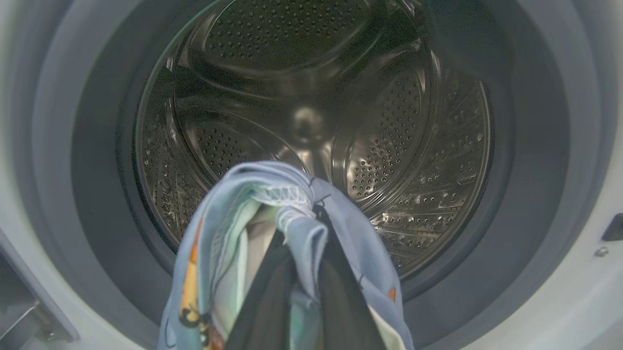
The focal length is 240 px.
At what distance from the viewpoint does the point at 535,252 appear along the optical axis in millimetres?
139

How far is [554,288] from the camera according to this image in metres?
0.154

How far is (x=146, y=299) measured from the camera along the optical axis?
17.1cm

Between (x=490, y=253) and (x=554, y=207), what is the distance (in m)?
0.066

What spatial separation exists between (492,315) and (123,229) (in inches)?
10.85

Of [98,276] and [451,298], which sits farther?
[451,298]

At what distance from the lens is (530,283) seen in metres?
0.146

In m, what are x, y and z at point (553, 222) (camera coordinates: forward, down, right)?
(0.127, 0.029, 0.134)

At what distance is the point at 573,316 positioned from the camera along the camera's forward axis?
167mm

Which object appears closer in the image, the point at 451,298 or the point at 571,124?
the point at 571,124

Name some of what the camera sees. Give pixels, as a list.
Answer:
- grey rubber gasket (530, 145)
- steel drum (312, 121)
- light-blue bear-print garment (292, 194)

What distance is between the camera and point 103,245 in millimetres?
152

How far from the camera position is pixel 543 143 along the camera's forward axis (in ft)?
0.400

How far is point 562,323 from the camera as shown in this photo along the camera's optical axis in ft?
0.558

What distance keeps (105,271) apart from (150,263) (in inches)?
1.76

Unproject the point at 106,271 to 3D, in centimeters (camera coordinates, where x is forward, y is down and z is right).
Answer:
(15.0, 6.6, -13.1)

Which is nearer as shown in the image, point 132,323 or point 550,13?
point 550,13

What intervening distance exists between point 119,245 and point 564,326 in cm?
33.9
